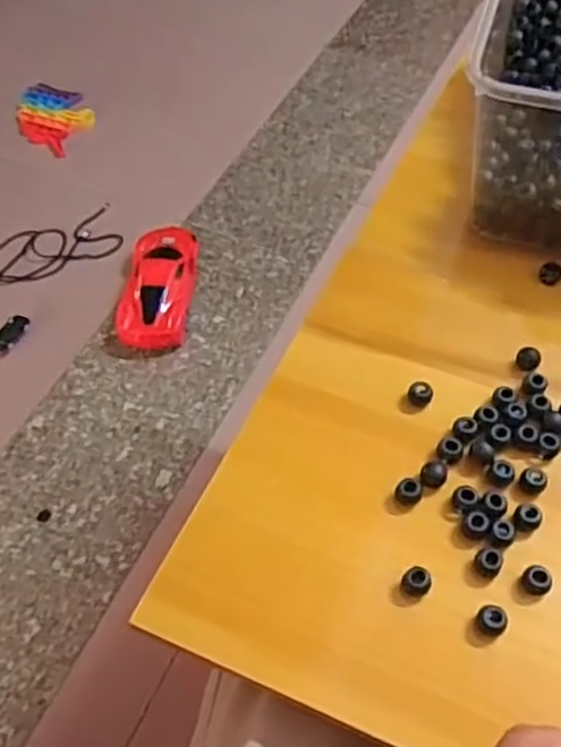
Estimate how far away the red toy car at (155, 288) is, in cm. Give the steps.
Endpoints: (171, 225), (144, 352)
Physical size ≈ 20.0 cm
Size in pixels = √((171 - 144)² + (352 - 225)²) = 130 px
Focal length ≈ 750 px
Distance from the camera = focal length · physical size / size in pixels = 750 · 20.0 / 130 = 115.4 cm
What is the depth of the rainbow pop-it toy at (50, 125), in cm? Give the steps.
Endpoints: (25, 90), (92, 127)
Physical size ≈ 14.6 cm
Size in pixels = √((92 - 25)² + (127 - 90)²) = 77 px
Distance from the camera = focal length · physical size / size in pixels = 750 · 14.6 / 77 = 142.2 cm
